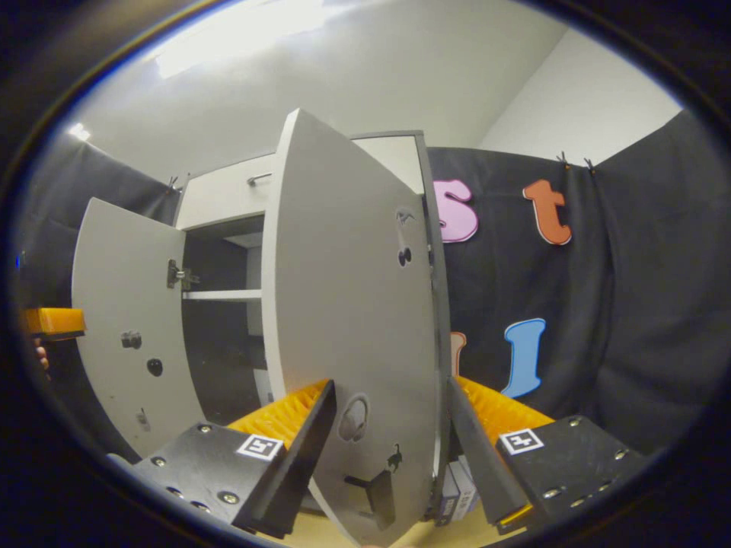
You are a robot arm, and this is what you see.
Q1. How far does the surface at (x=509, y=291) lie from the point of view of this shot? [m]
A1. 0.632 meters

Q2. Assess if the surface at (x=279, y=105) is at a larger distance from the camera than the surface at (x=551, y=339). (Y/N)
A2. Y

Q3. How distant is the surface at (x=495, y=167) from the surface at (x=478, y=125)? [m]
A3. 1.499 meters

